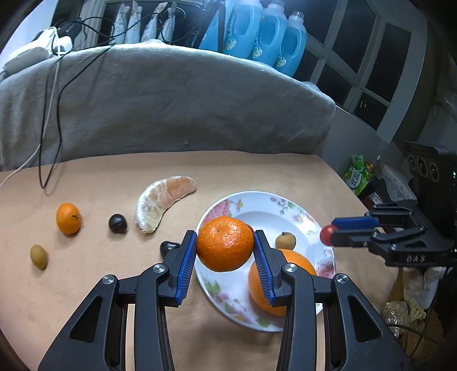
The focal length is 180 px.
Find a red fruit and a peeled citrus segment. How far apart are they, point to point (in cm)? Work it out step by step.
Red fruit: pixel (327, 231), depth ≈ 16.1 cm
Peeled citrus segment: pixel (162, 193), depth ≈ 21.7 cm
Difference across the image ≈ 19.3 cm
Depth difference = 21.7 - 16.1 = 5.6 cm
Total distance = sqrt(difference across the image^2 + depth difference^2) = sqrt(19.3^2 + 5.6^2) = 20.1 cm
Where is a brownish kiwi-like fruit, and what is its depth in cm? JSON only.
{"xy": [286, 240], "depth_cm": 19.7}
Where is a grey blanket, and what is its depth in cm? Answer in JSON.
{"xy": [154, 97], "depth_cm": 22.6}
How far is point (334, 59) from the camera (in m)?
0.967
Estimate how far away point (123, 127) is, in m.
0.240
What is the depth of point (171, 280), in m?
0.072
